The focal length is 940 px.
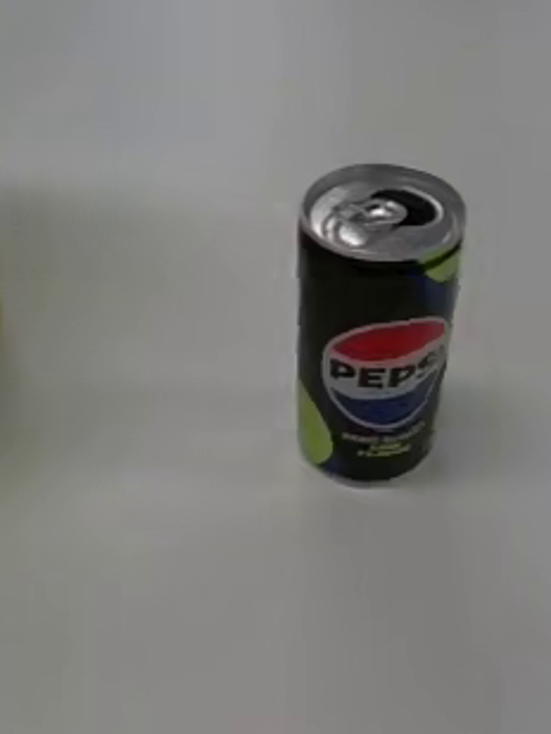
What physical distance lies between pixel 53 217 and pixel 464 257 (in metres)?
0.206

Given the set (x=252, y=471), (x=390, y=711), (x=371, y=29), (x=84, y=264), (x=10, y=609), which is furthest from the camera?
(x=371, y=29)

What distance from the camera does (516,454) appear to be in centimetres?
35.4

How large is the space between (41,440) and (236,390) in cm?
8.1

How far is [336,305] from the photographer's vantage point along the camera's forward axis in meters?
0.293

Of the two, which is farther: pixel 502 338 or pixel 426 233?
pixel 502 338

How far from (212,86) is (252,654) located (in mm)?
389

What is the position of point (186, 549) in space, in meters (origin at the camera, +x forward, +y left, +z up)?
(0.322, 0.031, -0.064)

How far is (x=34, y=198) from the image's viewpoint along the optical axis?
1.620 ft

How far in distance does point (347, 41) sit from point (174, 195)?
0.203 meters

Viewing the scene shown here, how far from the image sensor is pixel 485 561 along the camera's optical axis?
318 millimetres

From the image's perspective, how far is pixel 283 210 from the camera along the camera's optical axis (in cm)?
47.8

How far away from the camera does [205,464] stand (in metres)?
0.353

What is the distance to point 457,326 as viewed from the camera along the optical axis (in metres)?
0.410

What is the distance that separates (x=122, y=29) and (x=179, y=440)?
0.385 m

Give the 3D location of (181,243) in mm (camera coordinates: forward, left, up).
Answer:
(459, 46, 60)

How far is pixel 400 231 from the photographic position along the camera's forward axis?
0.945ft

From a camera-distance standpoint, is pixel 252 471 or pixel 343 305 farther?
pixel 252 471

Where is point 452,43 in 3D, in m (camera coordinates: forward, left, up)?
(0.613, -0.111, 0.204)

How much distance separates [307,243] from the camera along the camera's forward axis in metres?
0.291

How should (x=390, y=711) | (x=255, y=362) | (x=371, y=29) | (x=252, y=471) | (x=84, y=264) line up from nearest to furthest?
1. (x=390, y=711)
2. (x=252, y=471)
3. (x=255, y=362)
4. (x=84, y=264)
5. (x=371, y=29)
